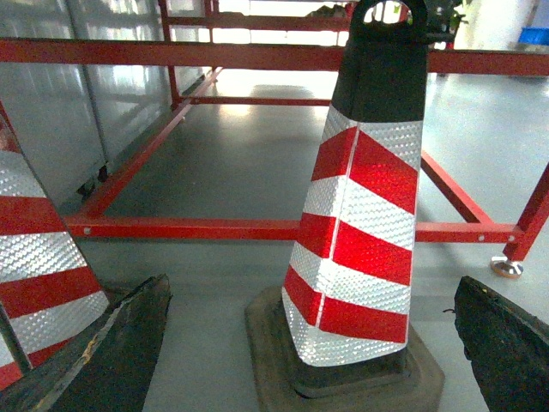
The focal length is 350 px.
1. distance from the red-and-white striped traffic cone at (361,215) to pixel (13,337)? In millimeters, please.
487 mm
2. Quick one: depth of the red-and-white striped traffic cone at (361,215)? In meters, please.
0.492 m
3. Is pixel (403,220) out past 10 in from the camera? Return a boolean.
true
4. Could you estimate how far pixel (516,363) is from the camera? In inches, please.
3.0 in
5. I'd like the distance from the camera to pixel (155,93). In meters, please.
1.782 m
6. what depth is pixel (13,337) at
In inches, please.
17.5 in
